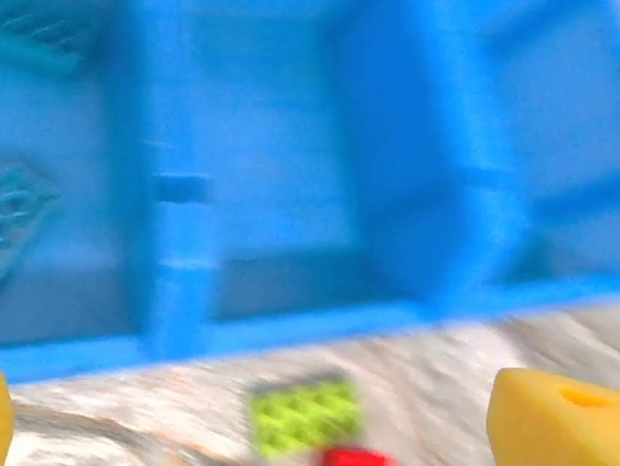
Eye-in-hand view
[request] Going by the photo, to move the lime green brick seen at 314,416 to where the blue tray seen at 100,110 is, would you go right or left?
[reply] left
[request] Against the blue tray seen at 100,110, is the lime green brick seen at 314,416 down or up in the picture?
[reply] down
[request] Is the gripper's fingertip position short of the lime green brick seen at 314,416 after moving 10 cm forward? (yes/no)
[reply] Yes
